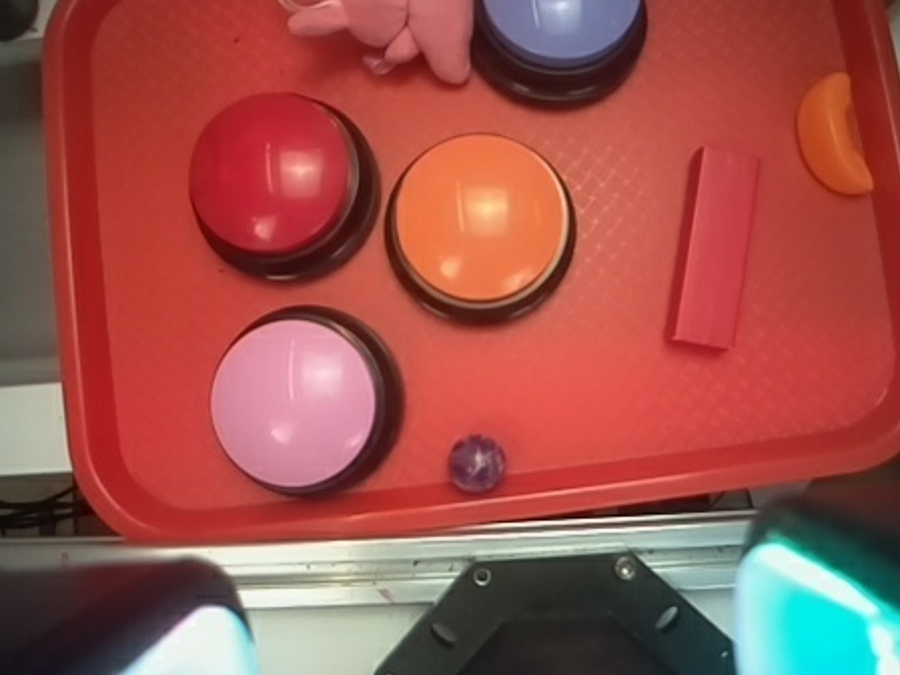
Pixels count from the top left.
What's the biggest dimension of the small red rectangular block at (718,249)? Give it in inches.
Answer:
3.5 in
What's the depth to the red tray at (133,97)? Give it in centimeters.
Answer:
31.6 cm
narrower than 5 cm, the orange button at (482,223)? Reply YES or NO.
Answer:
NO
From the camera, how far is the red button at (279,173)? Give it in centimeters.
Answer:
28.1 cm
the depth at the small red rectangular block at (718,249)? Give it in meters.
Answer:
0.294 m
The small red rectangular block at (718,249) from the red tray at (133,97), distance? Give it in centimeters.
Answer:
29.1 cm
